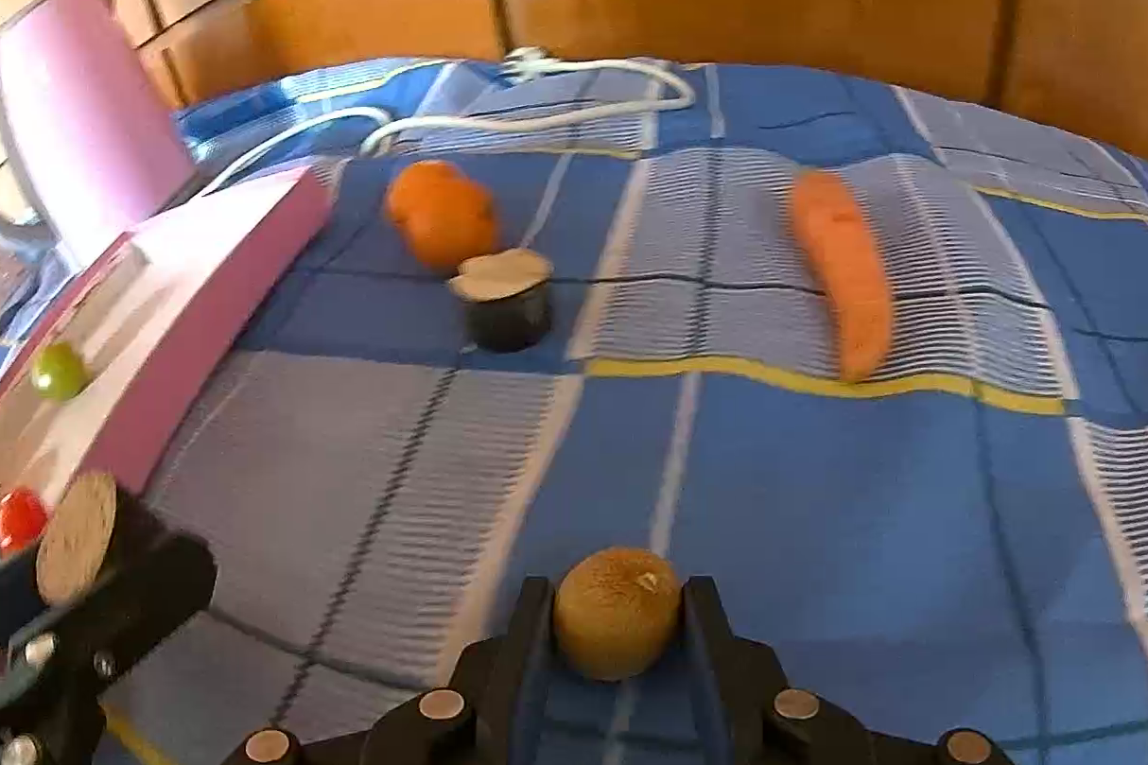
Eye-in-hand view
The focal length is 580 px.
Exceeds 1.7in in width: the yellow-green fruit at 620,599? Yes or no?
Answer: No.
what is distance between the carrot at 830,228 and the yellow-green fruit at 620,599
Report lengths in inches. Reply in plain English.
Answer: roughly 6.1in
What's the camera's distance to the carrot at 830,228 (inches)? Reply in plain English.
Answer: 7.5in or so.
